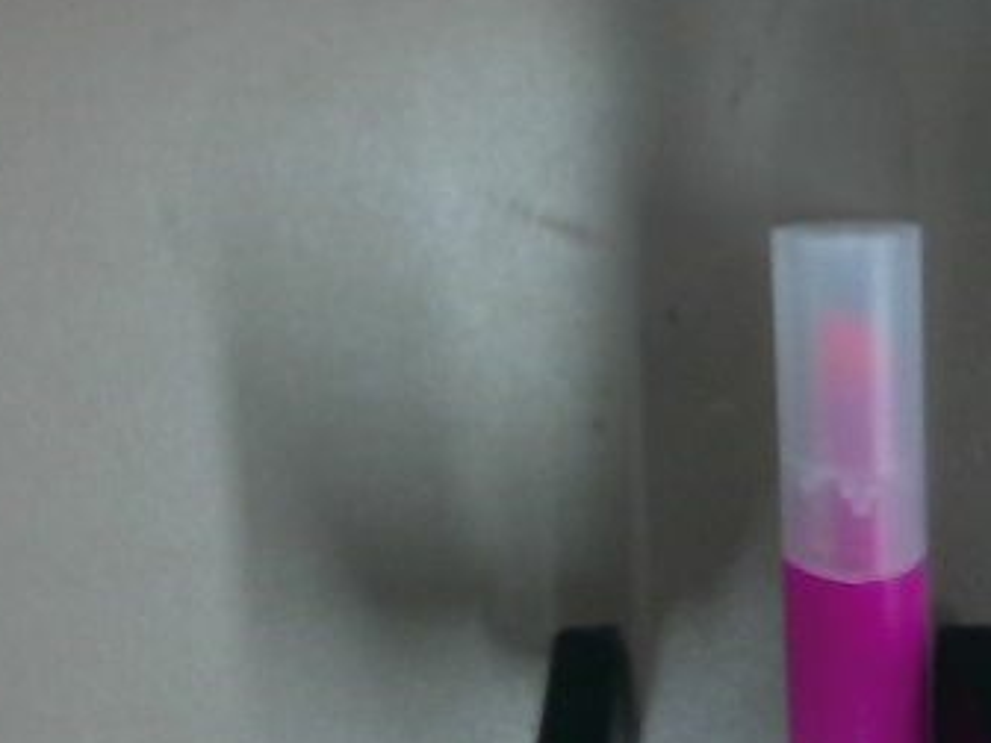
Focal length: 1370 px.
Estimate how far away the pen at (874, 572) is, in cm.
14.9
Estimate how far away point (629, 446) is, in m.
0.151
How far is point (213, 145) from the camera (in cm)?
14.8
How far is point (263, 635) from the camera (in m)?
0.155
